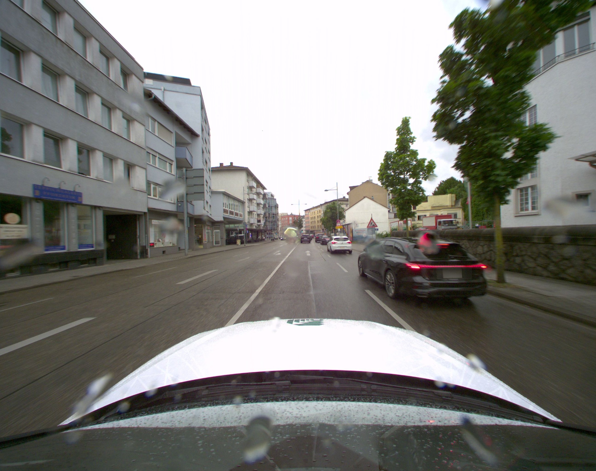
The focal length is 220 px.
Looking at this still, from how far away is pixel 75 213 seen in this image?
12.3 meters

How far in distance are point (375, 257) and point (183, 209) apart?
21.4 m

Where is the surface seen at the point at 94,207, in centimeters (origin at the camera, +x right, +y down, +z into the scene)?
(-1267, -161, 1358)

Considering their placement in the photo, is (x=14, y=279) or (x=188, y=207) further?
(x=188, y=207)

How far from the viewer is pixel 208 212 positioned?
31917mm

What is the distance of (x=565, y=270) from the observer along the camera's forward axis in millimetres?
6167

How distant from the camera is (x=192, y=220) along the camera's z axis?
25.5 metres

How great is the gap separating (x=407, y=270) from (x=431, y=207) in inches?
2795

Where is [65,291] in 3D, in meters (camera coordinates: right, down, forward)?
(-7.68, 1.83, 7.24)

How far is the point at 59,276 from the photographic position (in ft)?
34.3

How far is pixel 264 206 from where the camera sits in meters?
67.2

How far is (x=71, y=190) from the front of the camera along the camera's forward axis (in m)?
12.0

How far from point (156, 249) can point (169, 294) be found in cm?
1566

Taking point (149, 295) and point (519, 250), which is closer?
point (149, 295)

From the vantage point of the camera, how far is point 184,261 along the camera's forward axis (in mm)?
16581

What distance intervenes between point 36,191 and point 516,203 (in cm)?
2975

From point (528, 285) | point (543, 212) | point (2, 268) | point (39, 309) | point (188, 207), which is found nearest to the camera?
point (39, 309)

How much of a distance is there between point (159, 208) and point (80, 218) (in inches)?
247

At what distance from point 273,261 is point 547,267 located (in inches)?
435

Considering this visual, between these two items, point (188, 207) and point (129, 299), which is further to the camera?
point (188, 207)

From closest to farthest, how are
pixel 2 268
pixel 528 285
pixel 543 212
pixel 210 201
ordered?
pixel 528 285
pixel 2 268
pixel 543 212
pixel 210 201

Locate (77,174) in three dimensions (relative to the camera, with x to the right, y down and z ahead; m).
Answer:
(-12.44, -3.25, 12.37)

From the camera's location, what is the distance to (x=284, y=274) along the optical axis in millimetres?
8641
